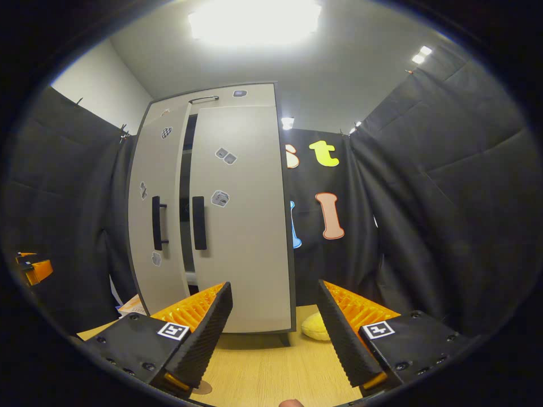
How much farther away does pixel (399, 201) sit than pixel (269, 343)? Measure in mm. A rough figure will do. Number only.
352

Say which is nearer to the lens: pixel (366, 268) or pixel (262, 138).
pixel (262, 138)

Estimate how far from the lens pixel (319, 327) is. Measure in mm. A rough figure will do. Number only.
475

Tell me how far into the scene pixel (259, 150) sits, measured from the camera. Measure in mm. A rough figure will do. Number only.
450

Is distance camera to pixel (320, 163) smaller than 500 mm? Write 1 for yes and 0 for no.
0

